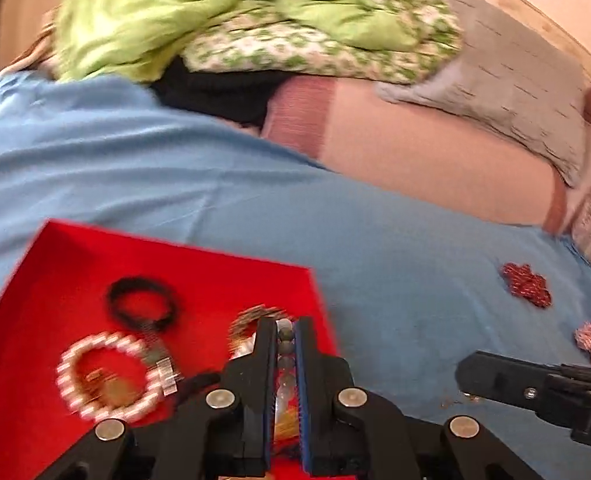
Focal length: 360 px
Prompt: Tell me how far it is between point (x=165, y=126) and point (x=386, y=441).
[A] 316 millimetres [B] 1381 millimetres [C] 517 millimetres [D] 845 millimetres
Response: C

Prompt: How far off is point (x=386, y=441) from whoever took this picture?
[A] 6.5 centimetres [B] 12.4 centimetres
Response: A

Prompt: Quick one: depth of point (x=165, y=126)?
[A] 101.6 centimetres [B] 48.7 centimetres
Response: B

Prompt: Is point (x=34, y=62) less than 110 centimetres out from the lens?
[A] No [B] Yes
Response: B

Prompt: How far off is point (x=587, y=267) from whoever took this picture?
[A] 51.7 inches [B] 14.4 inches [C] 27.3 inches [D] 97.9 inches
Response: C

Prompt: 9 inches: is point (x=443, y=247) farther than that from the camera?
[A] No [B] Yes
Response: B

